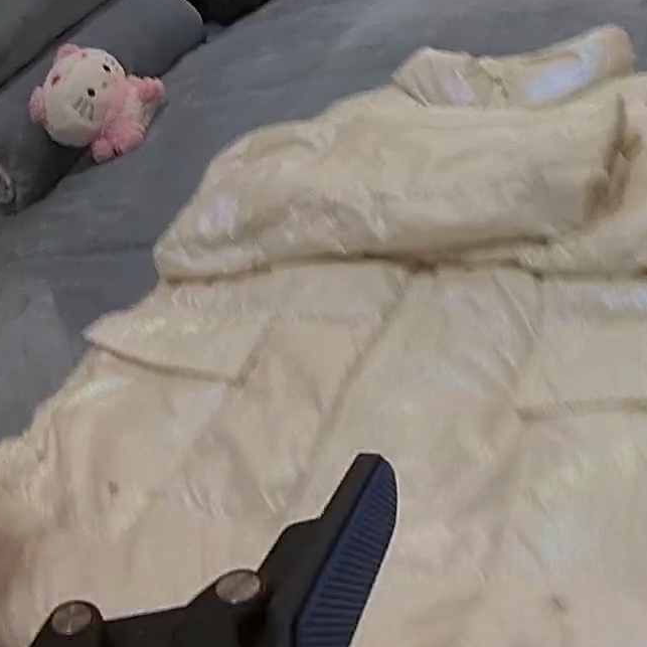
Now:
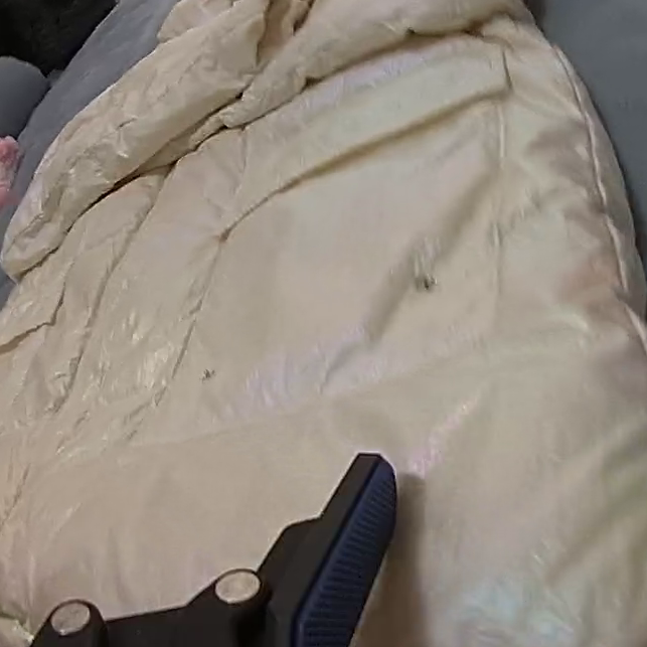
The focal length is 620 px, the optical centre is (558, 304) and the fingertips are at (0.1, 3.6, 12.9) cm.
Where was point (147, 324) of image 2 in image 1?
[427, 481]
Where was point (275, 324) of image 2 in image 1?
out of view
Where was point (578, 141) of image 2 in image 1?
out of view
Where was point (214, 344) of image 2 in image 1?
[556, 566]
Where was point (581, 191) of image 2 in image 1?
out of view
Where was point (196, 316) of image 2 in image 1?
[505, 507]
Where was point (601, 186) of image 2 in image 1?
out of view
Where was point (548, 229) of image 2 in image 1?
out of view
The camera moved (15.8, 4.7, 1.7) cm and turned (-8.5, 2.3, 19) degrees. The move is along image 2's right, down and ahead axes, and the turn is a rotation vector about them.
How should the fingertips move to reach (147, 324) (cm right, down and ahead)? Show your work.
In image 1: (427, 481)
Lens distortion: too large to triangulate
Depth: about 25.4 cm
Right of the camera: about -20.1 cm
Down from the camera: about 1.0 cm
From the fingertips = (right, down, depth) - fingertips = (-20.1, 1.0, 25.4) - (0.1, 3.6, 12.9) = (-20.2, -2.6, 12.5) cm
If I closed now, would that point be between the fingertips? no
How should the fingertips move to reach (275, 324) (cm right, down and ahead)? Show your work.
In image 1: out of view, so can't triangulate
Depth: about 20.5 cm
Right of the camera: about -10.1 cm
Down from the camera: about 0.7 cm
From the fingertips = (right, down, depth) - fingertips = (-10.1, 0.7, 20.5) - (0.1, 3.6, 12.9) = (-10.2, -2.9, 7.6) cm
If I closed now, would that point be between the fingertips? no
